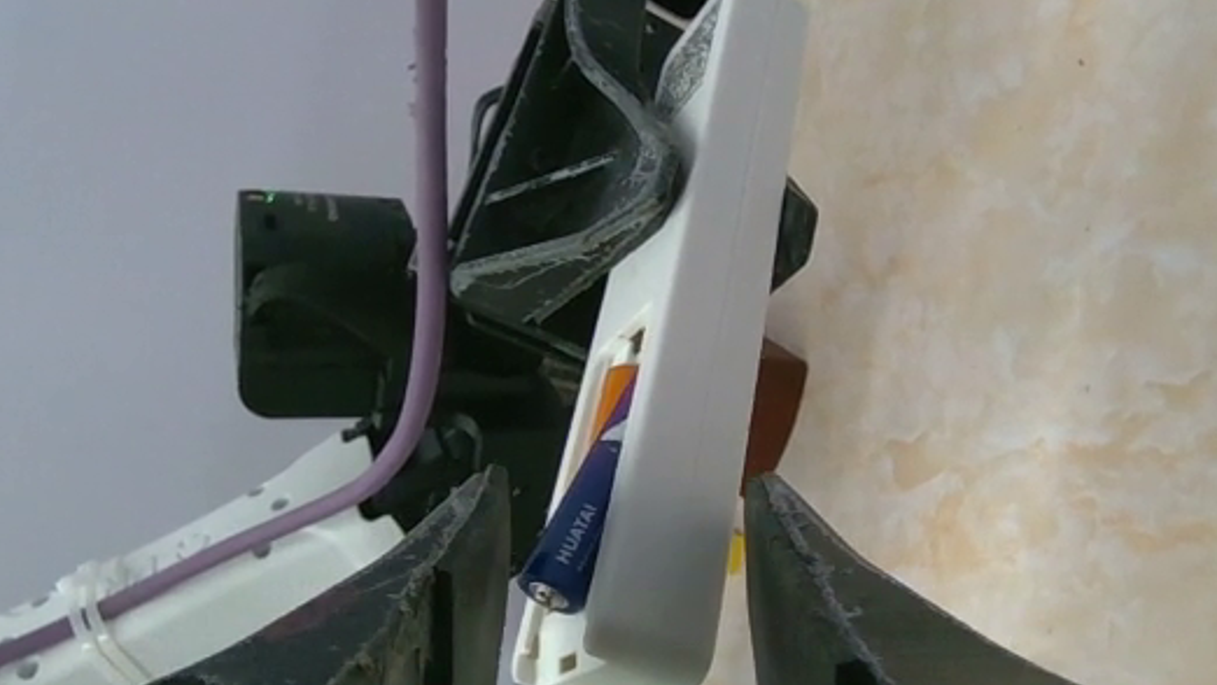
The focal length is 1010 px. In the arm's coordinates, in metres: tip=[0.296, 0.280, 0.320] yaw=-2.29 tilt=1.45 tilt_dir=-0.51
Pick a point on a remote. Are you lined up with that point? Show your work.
Remote: pixel (688, 322)
Where the gripper would land if lowered vertically: (632, 494)
Offset right in the picture ~ 0.002 m
Offset up in the picture ~ 0.030 m
Picture right, in the arm's axes = (cos(yaw), sin(yaw)) = (cos(-2.29), sin(-2.29)) = (-0.659, -0.752)
Picture up, in the arm's axes = (-sin(yaw), cos(yaw)) = (0.752, -0.659)
Move = offset right * picture right + offset up * picture up = 0.002 * (-0.659, -0.752) + 0.030 * (0.752, -0.659) = (0.021, -0.021) m
Target = tip + move = (0.296, 0.280) + (0.021, -0.021) = (0.317, 0.259) m
Distance to move = sqrt(0.021**2 + (-0.021)**2) = 0.030 m
Lined up (within 0.02 m)? 0.030 >= 0.02, so no
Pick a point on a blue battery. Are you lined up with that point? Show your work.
Blue battery: pixel (572, 530)
Where the gripper would land if lowered vertically: (632, 494)
Offset right in the picture ~ -0.007 m
Offset up in the picture ~ -0.005 m
Picture right, in the arm's axes = (cos(yaw), sin(yaw)) = (cos(-2.29), sin(-2.29)) = (-0.659, -0.752)
Picture up, in the arm's axes = (-sin(yaw), cos(yaw)) = (0.752, -0.659)
Move = offset right * picture right + offset up * picture up = -0.007 * (-0.659, -0.752) + (-0.005) * (0.752, -0.659) = (0.001, 0.009) m
Target = tip + move = (0.296, 0.280) + (0.001, 0.009) = (0.297, 0.289) m
Distance to move = sqrt(0.001**2 + 0.009**2) = 0.009 m
Lined up (within 0.02 m)? 0.009 < 0.02, so yes
